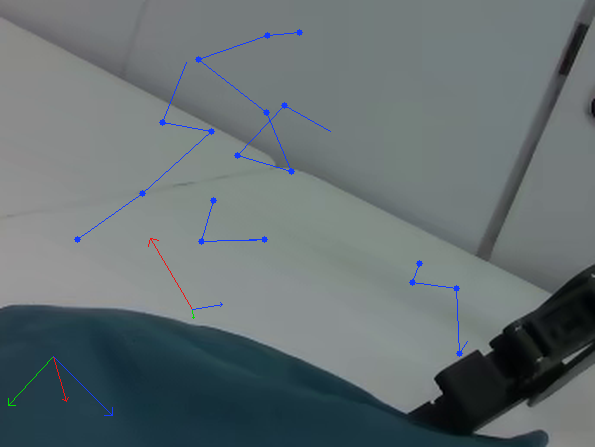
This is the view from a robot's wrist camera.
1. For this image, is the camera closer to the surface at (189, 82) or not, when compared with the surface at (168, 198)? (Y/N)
N
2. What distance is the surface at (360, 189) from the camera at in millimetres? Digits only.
887
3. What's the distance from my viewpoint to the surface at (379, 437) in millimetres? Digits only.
460
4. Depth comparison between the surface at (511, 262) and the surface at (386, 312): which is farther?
surface at (511, 262)
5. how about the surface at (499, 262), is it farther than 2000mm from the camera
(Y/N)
N
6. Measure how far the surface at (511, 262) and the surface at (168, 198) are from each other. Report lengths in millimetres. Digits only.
291
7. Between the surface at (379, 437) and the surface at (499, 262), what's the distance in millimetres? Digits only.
412
